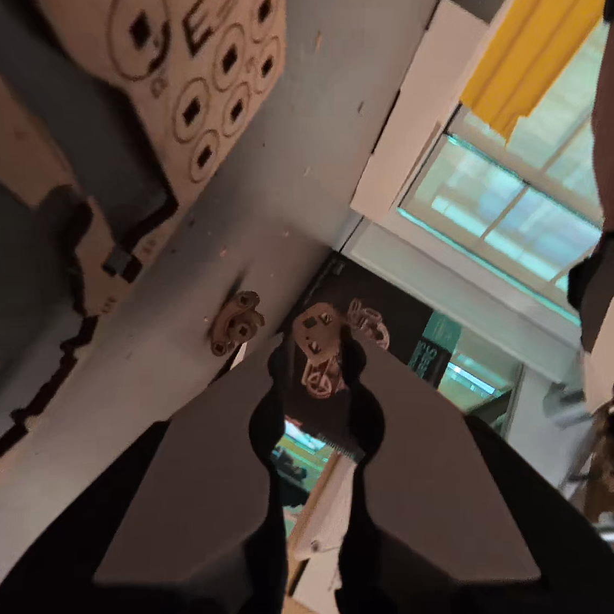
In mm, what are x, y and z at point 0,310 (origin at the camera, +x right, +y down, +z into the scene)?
(-46, 2, 67)

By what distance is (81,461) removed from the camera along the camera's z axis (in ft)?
0.423

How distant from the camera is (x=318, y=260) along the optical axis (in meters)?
0.433

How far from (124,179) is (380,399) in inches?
2.63

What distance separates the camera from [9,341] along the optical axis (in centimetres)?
7.2

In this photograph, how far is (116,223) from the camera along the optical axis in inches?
3.24

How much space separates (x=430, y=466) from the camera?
0.256 feet

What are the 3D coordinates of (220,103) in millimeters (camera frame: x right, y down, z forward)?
(-16, -37, 90)

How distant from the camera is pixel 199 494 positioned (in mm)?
74

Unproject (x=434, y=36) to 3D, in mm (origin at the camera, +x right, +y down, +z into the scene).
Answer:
(79, -160, 290)

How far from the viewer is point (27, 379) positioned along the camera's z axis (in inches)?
3.25

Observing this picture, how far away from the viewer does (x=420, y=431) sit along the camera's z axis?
87 mm

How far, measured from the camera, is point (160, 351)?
145 millimetres
